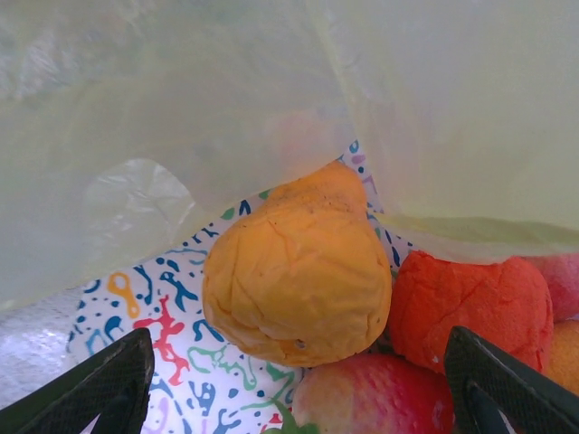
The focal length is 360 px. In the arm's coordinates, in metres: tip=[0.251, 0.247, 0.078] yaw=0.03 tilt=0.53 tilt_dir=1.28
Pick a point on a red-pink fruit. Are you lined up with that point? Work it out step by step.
Red-pink fruit: pixel (380, 398)
Going straight down, the gripper lands at: (295, 337)
Error right in the picture ≈ 0.033 m
Error up in the picture ≈ -0.027 m
Picture right, in the arm's axes = (cos(yaw), sin(yaw)) = (cos(0.03), sin(0.03)) = (1.000, 0.030)
Picture up, in the arm's axes = (-sin(yaw), cos(yaw)) = (-0.030, 1.000)
Move = error right × picture right + error up × picture up = 0.033 × (1.000, 0.030) + (-0.027) × (-0.030, 1.000) = (0.034, -0.026) m
Goal = tip + move = (0.251, 0.247) + (0.034, -0.026) = (0.285, 0.221) m
Length of the move = √(0.034² + (-0.026)²) = 0.043 m
Lined up (within 0.02 m)? 0.043 ≥ 0.02, so no
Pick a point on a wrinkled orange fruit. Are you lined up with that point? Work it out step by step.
Wrinkled orange fruit: pixel (298, 272)
Going straight down, the gripper lands at: (295, 337)
Error right in the picture ≈ 0.001 m
Error up in the picture ≈ 0.019 m
Picture right, in the arm's axes = (cos(yaw), sin(yaw)) = (cos(0.03), sin(0.03)) = (1.000, 0.030)
Picture up, in the arm's axes = (-sin(yaw), cos(yaw)) = (-0.030, 1.000)
Move = error right × picture right + error up × picture up = 0.001 × (1.000, 0.030) + 0.019 × (-0.030, 1.000) = (0.000, 0.019) m
Goal = tip + move = (0.251, 0.247) + (0.000, 0.019) = (0.251, 0.266) m
Length of the move = √(0.000² + 0.019²) = 0.019 m
Lined up (within 0.02 m)? 0.019 < 0.02, so yes
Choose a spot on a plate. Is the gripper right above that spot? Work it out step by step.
Plate: pixel (155, 308)
Going straight down, the gripper lands at: (295, 337)
Error right in the picture ≈ -0.050 m
Error up in the picture ≈ -0.002 m
Picture right, in the arm's axes = (cos(yaw), sin(yaw)) = (cos(0.03), sin(0.03)) = (1.000, 0.030)
Picture up, in the arm's axes = (-sin(yaw), cos(yaw)) = (-0.030, 1.000)
Move = error right × picture right + error up × picture up = -0.050 × (1.000, 0.030) + (-0.002) × (-0.030, 1.000) = (-0.050, -0.004) m
Goal = tip + move = (0.251, 0.247) + (-0.050, -0.004) = (0.201, 0.243) m
Length of the move = √((-0.050)² + (-0.004)²) = 0.050 m
Lined up (within 0.02 m)? 0.050 ≥ 0.02, so no
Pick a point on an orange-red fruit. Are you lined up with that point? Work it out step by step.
Orange-red fruit: pixel (470, 299)
Going straight down, the gripper lands at: (295, 337)
Error right in the picture ≈ 0.062 m
Error up in the picture ≈ 0.007 m
Picture right, in the arm's axes = (cos(yaw), sin(yaw)) = (cos(0.03), sin(0.03)) = (1.000, 0.030)
Picture up, in the arm's axes = (-sin(yaw), cos(yaw)) = (-0.030, 1.000)
Move = error right × picture right + error up × picture up = 0.062 × (1.000, 0.030) + 0.007 × (-0.030, 1.000) = (0.062, 0.009) m
Goal = tip + move = (0.251, 0.247) + (0.062, 0.009) = (0.313, 0.256) m
Length of the move = √(0.062² + 0.009²) = 0.063 m
Lined up (within 0.02 m)? 0.063 ≥ 0.02, so no
